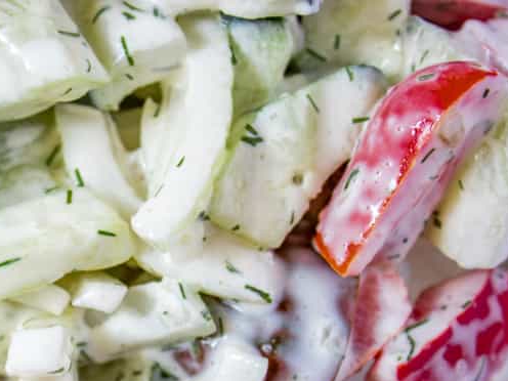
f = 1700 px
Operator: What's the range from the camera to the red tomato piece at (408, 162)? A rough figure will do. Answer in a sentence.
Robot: I'd estimate 0.21 m.
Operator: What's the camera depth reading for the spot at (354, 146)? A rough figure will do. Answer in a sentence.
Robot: I'd estimate 0.21 m.
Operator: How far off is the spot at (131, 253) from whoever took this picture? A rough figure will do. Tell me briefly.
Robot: 0.22 m.
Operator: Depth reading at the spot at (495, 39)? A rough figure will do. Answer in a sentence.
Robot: The depth is 0.22 m.
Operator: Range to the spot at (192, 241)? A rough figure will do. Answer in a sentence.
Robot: I'd estimate 0.21 m.
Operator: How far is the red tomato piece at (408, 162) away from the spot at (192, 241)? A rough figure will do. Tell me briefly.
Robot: Best guess: 0.03 m.
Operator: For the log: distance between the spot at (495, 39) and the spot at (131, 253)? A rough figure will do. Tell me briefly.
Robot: Straight line: 0.06 m.
